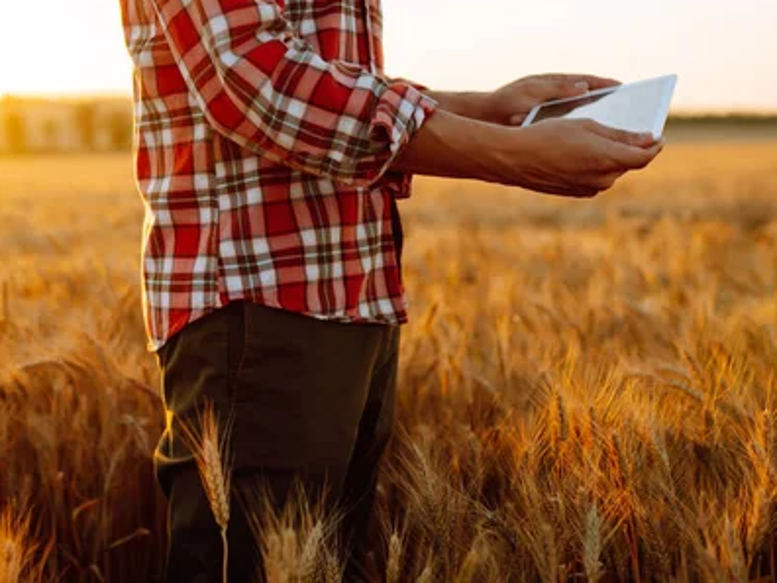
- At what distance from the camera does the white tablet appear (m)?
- Close to 1.70 m.
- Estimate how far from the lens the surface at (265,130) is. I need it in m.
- It's roughly 1.58 m from the lens.
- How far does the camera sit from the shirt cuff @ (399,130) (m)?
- Looks like 1.55 m.
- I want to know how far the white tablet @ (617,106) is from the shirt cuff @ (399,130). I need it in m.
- 0.34 m
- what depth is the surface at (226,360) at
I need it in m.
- The surface at (226,360) sits about 1.73 m away.
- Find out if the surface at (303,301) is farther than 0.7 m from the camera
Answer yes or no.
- Yes.
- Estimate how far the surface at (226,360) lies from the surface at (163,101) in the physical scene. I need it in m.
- That's roughly 0.37 m.
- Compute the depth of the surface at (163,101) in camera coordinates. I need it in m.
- The depth is 1.76 m.
